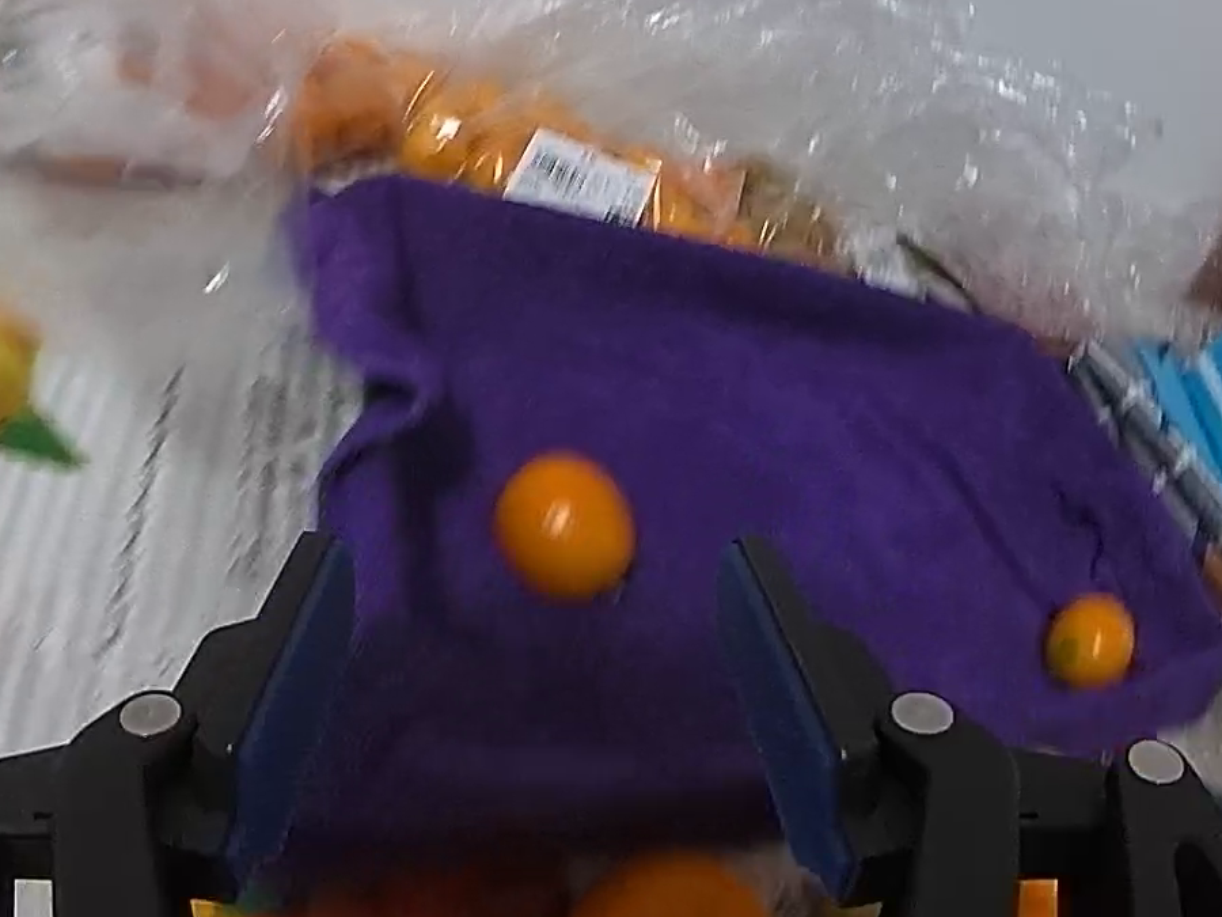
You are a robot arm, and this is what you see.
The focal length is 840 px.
Q1. Would a finger opening of 0.8 inches be wide enough for the small orange at [564, 526]?
a) Yes
b) No
A1. b) No

Q2. Tell me whether the towel at [686, 376] needs to go down or up in the image to reach the small orange at [564, 526].
a) up
b) down
A2. b) down

Q3. To reach where the towel at [686, 376] sits, must the small orange at [564, 526] move closer to the camera or farther from the camera?
a) farther
b) closer
A3. a) farther

